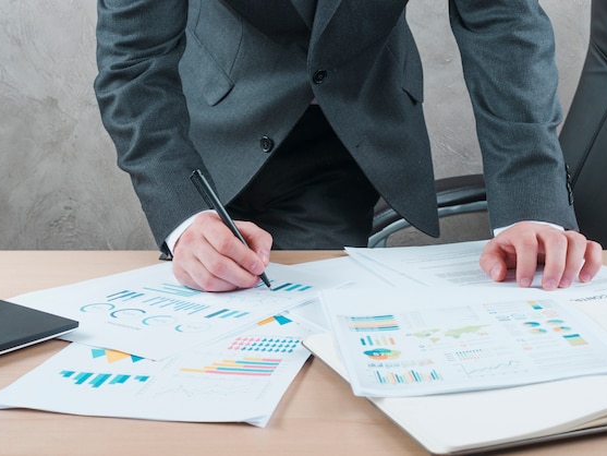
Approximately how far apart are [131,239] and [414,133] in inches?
41.7

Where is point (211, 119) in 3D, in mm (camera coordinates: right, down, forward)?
(-162, -191, 1329)

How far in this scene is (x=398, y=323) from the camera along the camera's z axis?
0.68 meters

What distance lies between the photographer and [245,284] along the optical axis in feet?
2.81

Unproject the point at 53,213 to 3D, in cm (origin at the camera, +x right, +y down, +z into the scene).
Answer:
(-70, -4, 211)

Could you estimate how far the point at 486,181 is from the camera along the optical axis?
1097 mm

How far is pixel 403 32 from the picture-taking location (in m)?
1.39

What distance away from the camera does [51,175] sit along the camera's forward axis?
6.80 ft

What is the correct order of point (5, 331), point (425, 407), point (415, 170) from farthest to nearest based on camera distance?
1. point (415, 170)
2. point (5, 331)
3. point (425, 407)

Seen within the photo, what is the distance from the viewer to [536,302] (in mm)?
740

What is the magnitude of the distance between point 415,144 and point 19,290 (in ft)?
2.37

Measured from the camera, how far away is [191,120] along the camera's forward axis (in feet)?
4.51

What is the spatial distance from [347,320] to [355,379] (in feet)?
0.45

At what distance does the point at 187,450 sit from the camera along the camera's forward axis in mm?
498

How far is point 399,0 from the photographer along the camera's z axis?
118 cm

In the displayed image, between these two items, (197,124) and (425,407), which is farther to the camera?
(197,124)

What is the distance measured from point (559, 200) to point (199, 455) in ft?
2.28

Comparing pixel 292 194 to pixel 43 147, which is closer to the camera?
pixel 292 194

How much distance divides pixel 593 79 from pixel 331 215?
60 centimetres

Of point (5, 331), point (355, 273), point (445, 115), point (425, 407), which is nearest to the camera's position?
point (425, 407)

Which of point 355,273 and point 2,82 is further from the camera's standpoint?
point 2,82

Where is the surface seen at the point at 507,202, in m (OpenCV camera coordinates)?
(0.28, -0.04, 1.03)

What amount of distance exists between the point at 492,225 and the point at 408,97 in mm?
375
